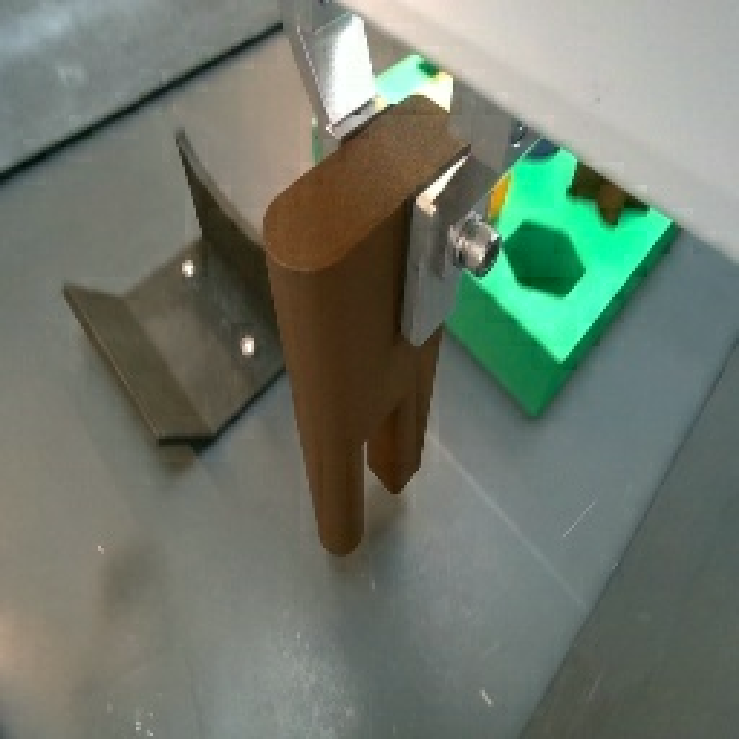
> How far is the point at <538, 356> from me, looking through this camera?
That's 27 cm.
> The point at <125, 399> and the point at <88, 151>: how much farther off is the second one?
Around 11 cm, I think.
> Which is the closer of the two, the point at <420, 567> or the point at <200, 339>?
The point at <420, 567> is closest.
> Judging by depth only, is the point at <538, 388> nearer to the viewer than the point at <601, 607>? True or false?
False.
